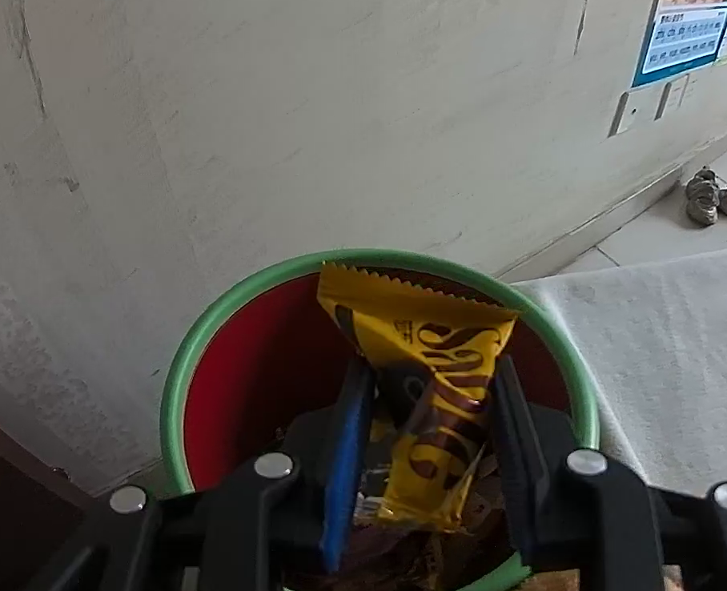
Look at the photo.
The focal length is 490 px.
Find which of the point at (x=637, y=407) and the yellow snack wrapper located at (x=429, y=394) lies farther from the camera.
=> point at (x=637, y=407)
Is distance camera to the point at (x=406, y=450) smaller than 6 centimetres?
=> No.
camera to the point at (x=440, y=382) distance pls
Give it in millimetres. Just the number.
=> 104
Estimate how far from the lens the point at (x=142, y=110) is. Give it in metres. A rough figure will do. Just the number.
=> 0.33
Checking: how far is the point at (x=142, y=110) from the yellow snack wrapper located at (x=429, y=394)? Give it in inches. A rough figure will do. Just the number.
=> 13
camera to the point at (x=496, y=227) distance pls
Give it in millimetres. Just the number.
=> 725
